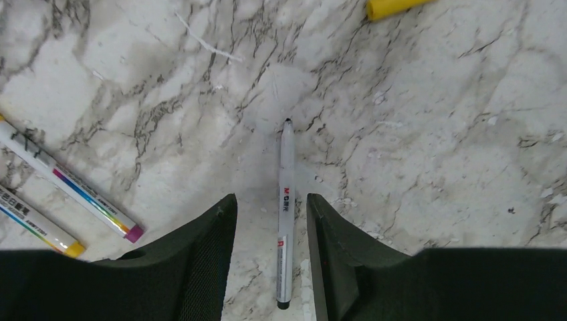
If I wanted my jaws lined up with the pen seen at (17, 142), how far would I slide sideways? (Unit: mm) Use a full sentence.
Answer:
In the left-right direction, the pen seen at (17, 142) is displaced from the claw by 143 millimeters left.
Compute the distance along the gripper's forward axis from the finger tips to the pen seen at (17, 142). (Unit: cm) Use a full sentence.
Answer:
In the gripper's forward direction, the gap from the tips to the pen seen at (17, 142) measures 3.2 centimeters.
